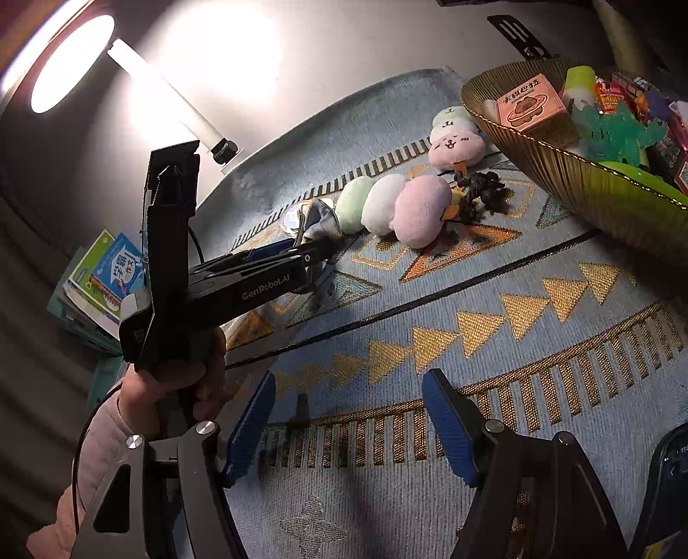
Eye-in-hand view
1. Length of the straight line joining the spot at pixel (149, 344) and the spot at pixel (406, 110) (inches)?
13.5 inches
2. Length of the straight line joining the spot at pixel (558, 211) and the spot at pixel (138, 190) (inches)?
26.0 inches
3. Length of the straight line joining the spot at pixel (147, 216) and the spot at pixel (327, 287) (inches)?
5.6 inches
4. Could you check which is nearer to the camera, the spot at pixel (138, 190) or the spot at pixel (406, 110)?
The spot at pixel (406, 110)
5. Of the spot at pixel (327, 287) and the spot at pixel (147, 216), is the latter farther from the camera?
No
6. Is the spot at pixel (558, 211) less than 7.9 inches from the camera?
Yes
